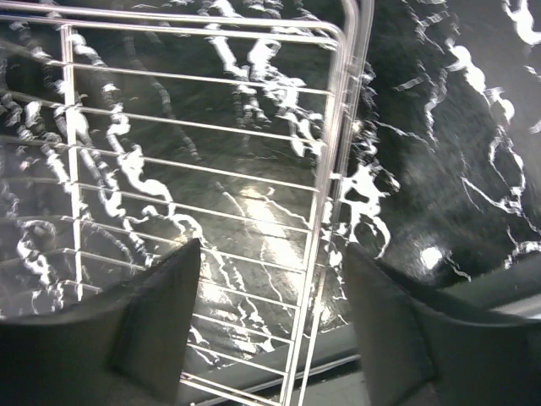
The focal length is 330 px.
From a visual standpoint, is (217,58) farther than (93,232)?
No

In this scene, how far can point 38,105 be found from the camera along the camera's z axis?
0.289m

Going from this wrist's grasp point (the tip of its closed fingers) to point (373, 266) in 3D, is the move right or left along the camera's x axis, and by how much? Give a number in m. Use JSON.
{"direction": "right", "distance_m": 0.035}

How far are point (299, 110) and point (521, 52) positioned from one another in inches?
5.23

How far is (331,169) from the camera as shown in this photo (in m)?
0.233

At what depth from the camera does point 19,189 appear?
1.047ft

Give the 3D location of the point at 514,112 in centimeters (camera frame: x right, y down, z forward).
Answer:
(14.4, -5.6, 19.6)

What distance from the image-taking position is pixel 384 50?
0.677 feet

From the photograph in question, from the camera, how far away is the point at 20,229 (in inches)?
13.09

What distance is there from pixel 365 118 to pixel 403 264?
4.17 inches

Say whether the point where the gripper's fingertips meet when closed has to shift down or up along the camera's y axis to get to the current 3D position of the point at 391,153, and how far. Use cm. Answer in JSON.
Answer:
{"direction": "up", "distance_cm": 5.5}

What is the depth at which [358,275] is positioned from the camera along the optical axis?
0.385 ft

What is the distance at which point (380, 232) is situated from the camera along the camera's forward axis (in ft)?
0.771

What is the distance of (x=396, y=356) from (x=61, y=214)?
1.081 ft

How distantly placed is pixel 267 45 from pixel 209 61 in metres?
0.045

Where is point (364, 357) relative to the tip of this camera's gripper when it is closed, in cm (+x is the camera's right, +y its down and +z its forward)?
(3.2, 3.1, -3.9)

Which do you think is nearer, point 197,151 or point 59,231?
point 197,151

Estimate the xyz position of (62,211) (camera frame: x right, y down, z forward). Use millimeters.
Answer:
(-200, 4, 311)

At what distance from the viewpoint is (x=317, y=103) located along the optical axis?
0.225 meters

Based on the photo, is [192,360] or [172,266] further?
[192,360]

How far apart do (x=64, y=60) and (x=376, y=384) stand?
319 mm

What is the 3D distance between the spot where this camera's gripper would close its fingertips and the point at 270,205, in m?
0.105

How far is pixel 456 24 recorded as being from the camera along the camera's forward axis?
193 mm

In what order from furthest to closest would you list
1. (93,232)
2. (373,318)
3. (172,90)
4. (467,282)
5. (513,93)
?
(93,232) → (172,90) → (467,282) → (513,93) → (373,318)

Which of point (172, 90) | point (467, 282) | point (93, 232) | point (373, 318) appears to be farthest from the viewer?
point (93, 232)

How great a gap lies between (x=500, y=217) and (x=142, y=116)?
0.883 ft

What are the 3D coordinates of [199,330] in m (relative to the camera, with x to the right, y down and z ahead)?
(-0.068, 0.113, 0.302)
